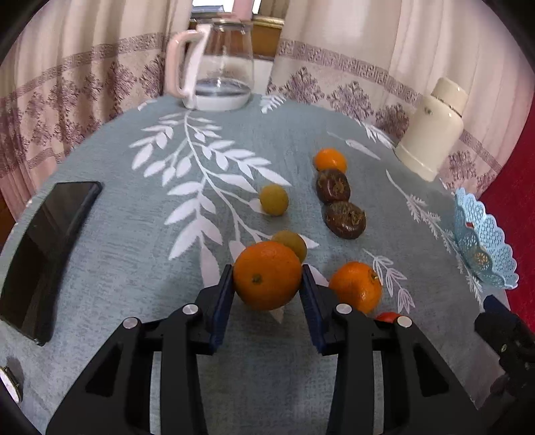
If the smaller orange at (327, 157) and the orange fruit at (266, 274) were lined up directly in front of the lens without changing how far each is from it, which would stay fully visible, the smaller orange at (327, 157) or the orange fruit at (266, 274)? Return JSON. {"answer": "the orange fruit"}
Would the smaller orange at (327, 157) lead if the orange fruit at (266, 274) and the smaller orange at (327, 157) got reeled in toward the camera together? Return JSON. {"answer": "no"}
